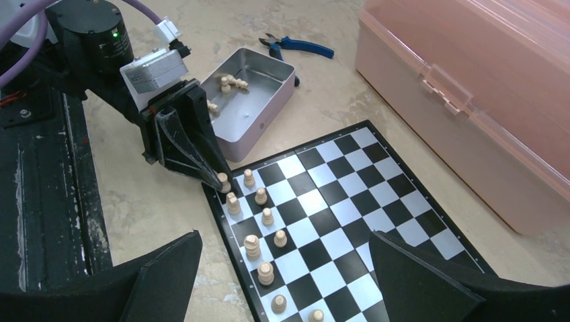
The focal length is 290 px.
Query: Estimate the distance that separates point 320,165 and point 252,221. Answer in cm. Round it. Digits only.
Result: 13
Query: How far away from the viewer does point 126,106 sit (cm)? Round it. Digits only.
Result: 33
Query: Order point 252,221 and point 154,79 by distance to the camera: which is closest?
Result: point 154,79
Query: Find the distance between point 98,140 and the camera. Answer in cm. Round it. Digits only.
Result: 46
